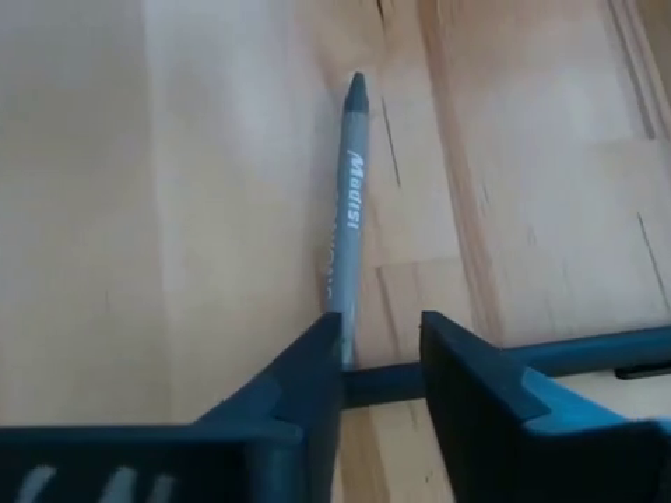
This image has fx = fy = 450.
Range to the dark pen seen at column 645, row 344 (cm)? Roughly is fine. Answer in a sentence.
In camera coordinates, the dark pen seen at column 645, row 344 has a depth of 13cm.
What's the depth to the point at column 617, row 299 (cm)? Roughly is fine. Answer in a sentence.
The depth of the point at column 617, row 299 is 13cm.
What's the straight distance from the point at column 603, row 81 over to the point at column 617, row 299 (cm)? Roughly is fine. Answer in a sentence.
A string stretched from the point at column 603, row 81 to the point at column 617, row 299 would measure 7cm.
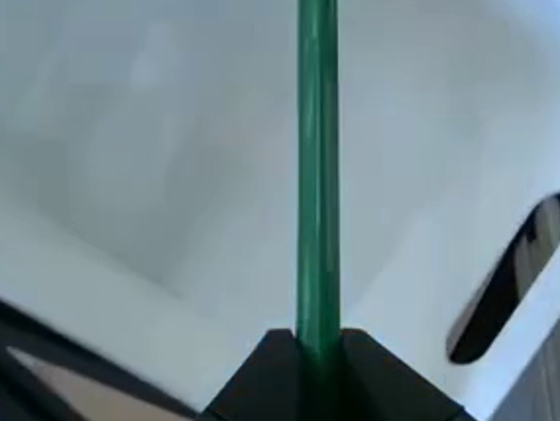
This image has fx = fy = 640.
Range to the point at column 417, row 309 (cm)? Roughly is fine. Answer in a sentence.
In camera coordinates, the point at column 417, row 309 has a depth of 21cm.
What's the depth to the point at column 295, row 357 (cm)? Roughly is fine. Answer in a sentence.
The depth of the point at column 295, row 357 is 9cm.
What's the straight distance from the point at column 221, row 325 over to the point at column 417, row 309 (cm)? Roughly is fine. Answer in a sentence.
A string stretched from the point at column 221, row 325 to the point at column 417, row 309 would measure 7cm.
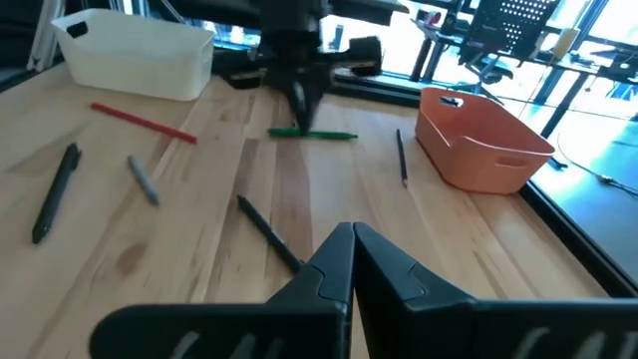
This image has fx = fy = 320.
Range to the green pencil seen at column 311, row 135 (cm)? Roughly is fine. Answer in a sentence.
In camera coordinates, the green pencil seen at column 311, row 135 has a depth of 49cm.
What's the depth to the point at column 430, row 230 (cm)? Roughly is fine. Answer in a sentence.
The depth of the point at column 430, row 230 is 37cm.
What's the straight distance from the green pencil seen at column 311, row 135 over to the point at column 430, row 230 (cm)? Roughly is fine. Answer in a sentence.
A string stretched from the green pencil seen at column 311, row 135 to the point at column 430, row 230 would measure 22cm.
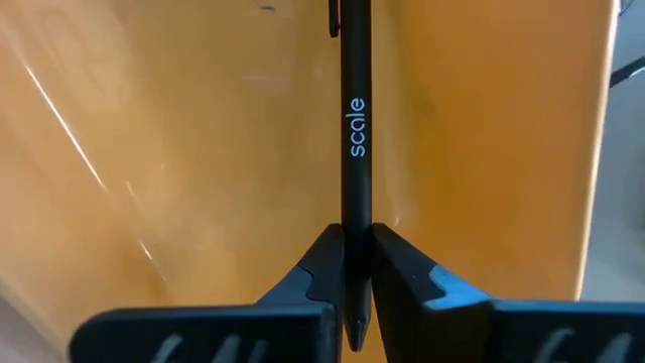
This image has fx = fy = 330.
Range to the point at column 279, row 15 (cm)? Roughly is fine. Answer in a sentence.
In camera coordinates, the point at column 279, row 15 has a depth of 12cm.
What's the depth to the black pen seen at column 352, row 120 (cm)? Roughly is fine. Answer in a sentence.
The depth of the black pen seen at column 352, row 120 is 10cm.
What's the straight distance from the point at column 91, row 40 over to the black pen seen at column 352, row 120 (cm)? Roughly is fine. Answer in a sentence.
A string stretched from the point at column 91, row 40 to the black pen seen at column 352, row 120 would measure 8cm.
